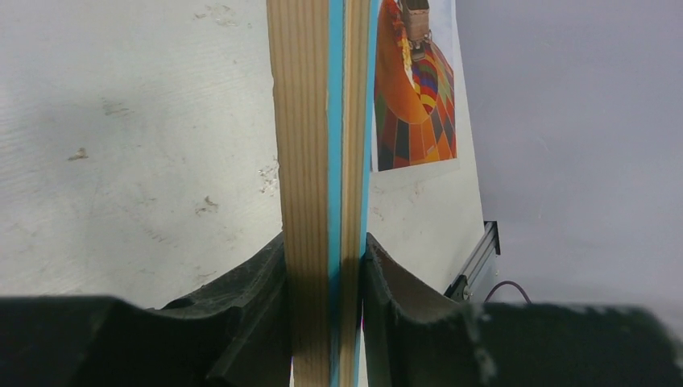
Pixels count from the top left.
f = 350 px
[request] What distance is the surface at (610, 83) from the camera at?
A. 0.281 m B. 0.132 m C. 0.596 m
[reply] C. 0.596 m
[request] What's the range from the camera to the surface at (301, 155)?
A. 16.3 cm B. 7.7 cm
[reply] B. 7.7 cm
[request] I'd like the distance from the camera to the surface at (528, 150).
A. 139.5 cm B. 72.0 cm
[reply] B. 72.0 cm
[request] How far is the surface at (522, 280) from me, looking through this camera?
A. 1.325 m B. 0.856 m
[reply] B. 0.856 m
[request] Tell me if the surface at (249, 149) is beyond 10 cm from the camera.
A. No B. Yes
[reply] B. Yes
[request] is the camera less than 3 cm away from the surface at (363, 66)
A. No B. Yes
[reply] A. No
